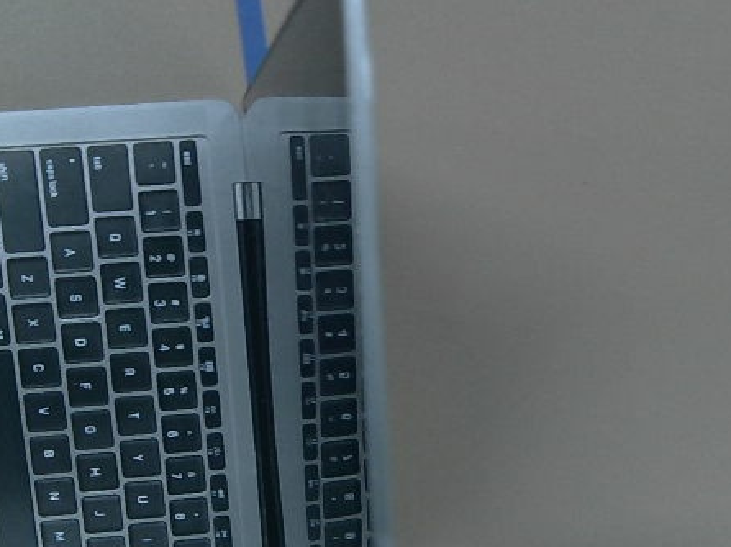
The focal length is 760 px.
Operator: Tell me the distance between the surface at 18,162 and the surface at 177,451. (Unit: inches) Number only.
Robot: 5.0
Operator: How far away does the surface at 18,162 sit from the point where this was shot? (Unit: inches) Number only.
Robot: 11.1
Operator: Estimate how far from the lens the surface at 40,406 is. (Unit: inches) Number only.
Robot: 11.4
Operator: Would you say the surface at 36,244 lies more than 7 inches from where the camera is?
Robot: yes
Operator: Guess how far the surface at 177,451 is from the lens. (Unit: inches) Number only.
Robot: 11.8
Operator: What is the distance between the camera and the surface at 569,408? (Unit: inches) Number only.
Robot: 13.6
